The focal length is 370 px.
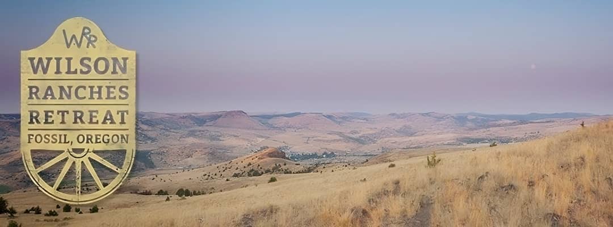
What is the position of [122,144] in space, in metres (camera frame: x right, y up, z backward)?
(-4.47, -0.75, -8.95)

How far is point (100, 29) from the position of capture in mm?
8914

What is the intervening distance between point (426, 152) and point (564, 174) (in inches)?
1442

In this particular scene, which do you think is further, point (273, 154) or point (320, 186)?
point (273, 154)

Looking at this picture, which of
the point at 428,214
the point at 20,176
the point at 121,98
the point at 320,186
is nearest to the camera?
the point at 428,214

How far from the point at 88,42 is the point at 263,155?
157 ft

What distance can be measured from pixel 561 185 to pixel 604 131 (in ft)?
23.5

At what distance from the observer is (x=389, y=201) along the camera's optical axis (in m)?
8.09

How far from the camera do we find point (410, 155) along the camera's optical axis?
1639 inches

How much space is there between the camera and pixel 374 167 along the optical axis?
24891 millimetres

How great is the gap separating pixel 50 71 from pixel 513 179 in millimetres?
11142

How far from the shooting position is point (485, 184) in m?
8.23

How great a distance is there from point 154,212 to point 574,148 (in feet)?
42.7

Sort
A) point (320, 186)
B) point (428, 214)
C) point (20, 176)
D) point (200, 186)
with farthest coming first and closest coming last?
point (20, 176) > point (200, 186) > point (320, 186) > point (428, 214)

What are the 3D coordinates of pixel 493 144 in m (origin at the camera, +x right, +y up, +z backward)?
(13.95, -2.35, -27.52)

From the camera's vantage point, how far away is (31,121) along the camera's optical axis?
902cm

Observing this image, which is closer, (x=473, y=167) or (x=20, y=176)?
(x=473, y=167)

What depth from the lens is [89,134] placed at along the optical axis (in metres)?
8.74

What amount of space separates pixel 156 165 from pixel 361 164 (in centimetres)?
5277

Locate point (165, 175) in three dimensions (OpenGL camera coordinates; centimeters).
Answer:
(-1968, -859, -5147)

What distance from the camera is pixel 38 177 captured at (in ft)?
29.3

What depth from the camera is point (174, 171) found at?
6631 cm

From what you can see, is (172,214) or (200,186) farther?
(200,186)
